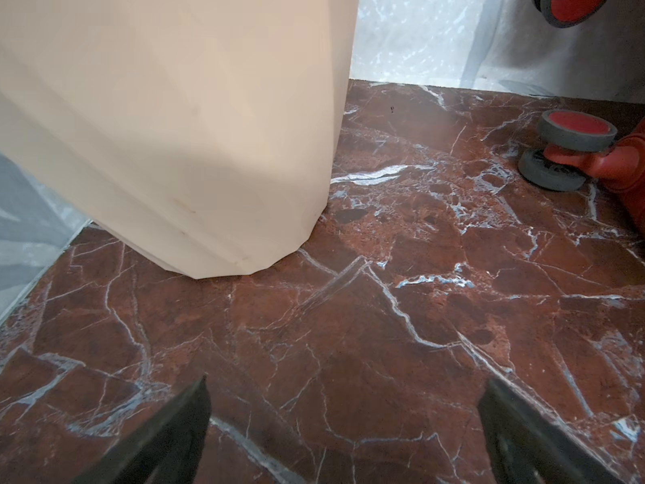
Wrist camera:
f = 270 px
distance camera to the spot at column 317, row 234 (centimetres)	21.7
sensor-to-spot at column 50, row 298 distance (centimetres)	19.7
measured depth of the spot at column 111, row 255 (centimetres)	21.5
the spot at column 35, row 456 distance from lens (centimetres)	14.5
straight-line distance the spot at column 35, row 456 to the spot at column 308, row 188 (centimetres)	18.3
